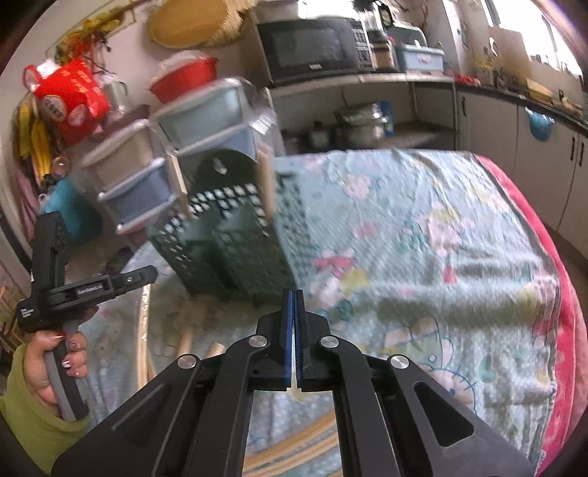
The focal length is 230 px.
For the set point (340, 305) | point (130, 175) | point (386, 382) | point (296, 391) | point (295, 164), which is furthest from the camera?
point (130, 175)

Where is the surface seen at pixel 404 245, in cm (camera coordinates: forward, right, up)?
(25.9, 14.2, -0.5)

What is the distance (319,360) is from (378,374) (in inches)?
0.87

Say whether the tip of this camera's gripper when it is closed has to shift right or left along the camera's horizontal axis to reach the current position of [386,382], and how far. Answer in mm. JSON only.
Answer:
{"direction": "right", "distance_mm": 31}

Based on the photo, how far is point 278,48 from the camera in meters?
0.57

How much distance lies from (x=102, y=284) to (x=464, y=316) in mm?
338

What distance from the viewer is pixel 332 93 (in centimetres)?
103.7

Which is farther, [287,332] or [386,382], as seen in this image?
[287,332]

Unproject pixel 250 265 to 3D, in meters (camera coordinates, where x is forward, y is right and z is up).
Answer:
(0.209, -0.039, -0.022)

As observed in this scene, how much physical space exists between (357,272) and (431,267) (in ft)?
0.29

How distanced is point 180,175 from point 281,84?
607 mm

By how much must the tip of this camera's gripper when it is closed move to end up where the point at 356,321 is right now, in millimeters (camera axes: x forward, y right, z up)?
(73, 61, -40)

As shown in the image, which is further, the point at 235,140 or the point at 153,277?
the point at 235,140

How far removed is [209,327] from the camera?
23.9cm

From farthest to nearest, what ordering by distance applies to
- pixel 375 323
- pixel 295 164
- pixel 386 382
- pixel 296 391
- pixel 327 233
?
pixel 295 164 > pixel 327 233 > pixel 375 323 > pixel 296 391 > pixel 386 382

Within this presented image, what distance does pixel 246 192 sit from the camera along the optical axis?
0.24 metres

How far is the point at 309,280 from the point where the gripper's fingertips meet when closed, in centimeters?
12.0

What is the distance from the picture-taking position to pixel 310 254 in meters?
0.25

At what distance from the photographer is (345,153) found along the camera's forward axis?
0.55m

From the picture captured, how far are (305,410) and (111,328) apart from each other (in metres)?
0.33

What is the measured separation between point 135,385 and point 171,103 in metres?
0.77

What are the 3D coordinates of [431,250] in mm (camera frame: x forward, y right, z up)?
(237, 170, -12)

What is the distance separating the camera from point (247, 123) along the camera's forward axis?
706mm

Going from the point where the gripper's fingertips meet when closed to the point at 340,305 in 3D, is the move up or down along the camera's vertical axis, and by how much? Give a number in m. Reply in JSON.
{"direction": "down", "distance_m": 0.027}

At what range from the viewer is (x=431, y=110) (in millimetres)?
1117

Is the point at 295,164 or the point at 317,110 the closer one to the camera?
the point at 295,164

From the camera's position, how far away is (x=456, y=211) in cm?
27.8
